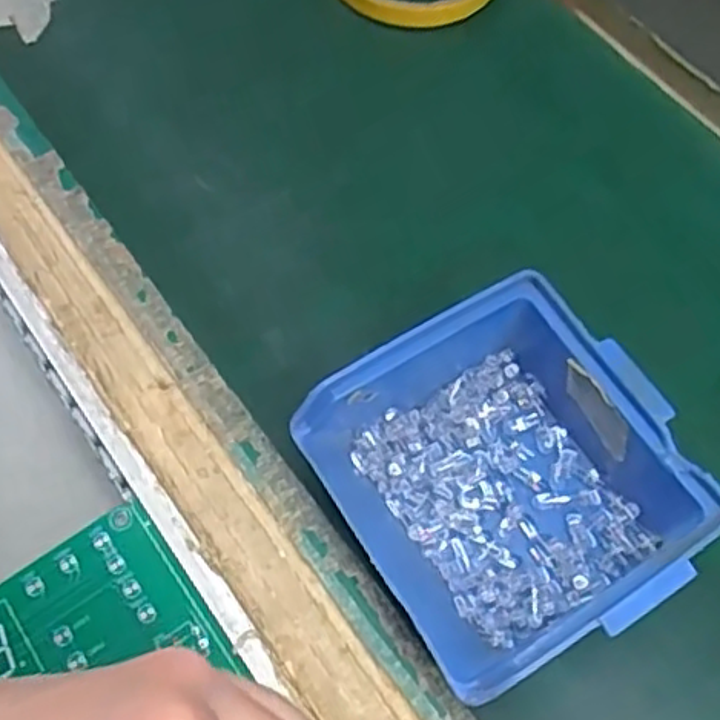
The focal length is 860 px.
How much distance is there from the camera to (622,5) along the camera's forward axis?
1.241 ft

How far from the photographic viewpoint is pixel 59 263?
332 mm

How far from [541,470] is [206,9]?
26.0 centimetres

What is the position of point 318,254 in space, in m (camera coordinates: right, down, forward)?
(-0.016, -0.042, 0.339)

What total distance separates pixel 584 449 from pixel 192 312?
151 mm

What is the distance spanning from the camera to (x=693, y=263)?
345mm

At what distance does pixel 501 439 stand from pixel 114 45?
0.813ft

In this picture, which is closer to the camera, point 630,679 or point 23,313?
point 630,679

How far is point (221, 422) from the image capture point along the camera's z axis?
0.304 metres

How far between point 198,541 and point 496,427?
0.360 feet

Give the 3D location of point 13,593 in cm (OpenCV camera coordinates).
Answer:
(-11.7, 7.9, 28.8)

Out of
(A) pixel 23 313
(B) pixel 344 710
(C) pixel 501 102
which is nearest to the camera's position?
(B) pixel 344 710

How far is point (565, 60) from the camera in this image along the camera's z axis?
0.394 metres

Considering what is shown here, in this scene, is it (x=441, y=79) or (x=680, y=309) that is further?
(x=441, y=79)

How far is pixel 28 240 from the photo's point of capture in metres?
0.339

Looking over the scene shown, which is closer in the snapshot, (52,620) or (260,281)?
(52,620)

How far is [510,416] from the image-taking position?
1.000 ft

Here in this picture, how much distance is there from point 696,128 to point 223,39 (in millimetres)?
211

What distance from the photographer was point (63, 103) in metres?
0.373

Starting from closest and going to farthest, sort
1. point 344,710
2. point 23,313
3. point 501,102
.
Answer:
point 344,710, point 23,313, point 501,102

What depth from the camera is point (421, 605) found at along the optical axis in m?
0.257

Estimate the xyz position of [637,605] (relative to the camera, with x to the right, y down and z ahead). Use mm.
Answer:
(75, 66, 234)

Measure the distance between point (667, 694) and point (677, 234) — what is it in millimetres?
177
